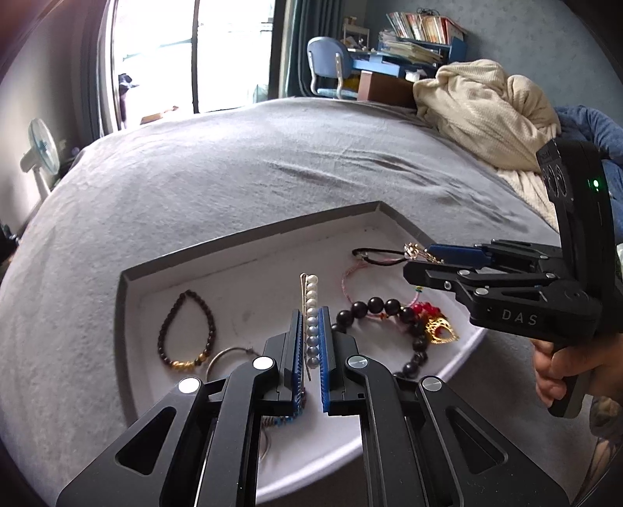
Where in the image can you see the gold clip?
(415, 250)

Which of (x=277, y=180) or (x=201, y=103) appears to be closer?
(x=277, y=180)

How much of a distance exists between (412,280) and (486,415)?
0.475 feet

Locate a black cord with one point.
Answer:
[378, 259]

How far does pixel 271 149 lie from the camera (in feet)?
1.510

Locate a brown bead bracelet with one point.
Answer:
(187, 332)

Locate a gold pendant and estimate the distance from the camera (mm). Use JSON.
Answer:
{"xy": [438, 332], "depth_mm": 185}

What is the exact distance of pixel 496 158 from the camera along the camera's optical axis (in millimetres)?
664

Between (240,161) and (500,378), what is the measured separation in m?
0.498

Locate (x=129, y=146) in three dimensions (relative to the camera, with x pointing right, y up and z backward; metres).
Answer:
(-0.506, 0.309, -0.470)

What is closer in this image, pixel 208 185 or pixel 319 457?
pixel 319 457

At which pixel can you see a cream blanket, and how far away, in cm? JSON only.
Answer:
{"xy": [487, 113], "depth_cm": 60.0}

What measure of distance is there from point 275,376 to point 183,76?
2.752 meters

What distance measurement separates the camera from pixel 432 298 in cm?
22.2

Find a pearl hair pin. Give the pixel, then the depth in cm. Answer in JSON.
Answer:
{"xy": [312, 308], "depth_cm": 12.3}

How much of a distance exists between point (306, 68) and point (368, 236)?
83.72 inches

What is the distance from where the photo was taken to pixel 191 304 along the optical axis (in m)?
0.187

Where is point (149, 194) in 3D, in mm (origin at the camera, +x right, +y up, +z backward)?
(-255, 99, -306)

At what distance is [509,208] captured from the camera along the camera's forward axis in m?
0.465

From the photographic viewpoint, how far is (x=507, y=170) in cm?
65.1

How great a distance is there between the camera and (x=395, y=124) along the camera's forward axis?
799mm

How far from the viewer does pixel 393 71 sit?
1.051m

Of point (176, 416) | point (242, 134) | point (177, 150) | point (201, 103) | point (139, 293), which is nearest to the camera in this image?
point (176, 416)
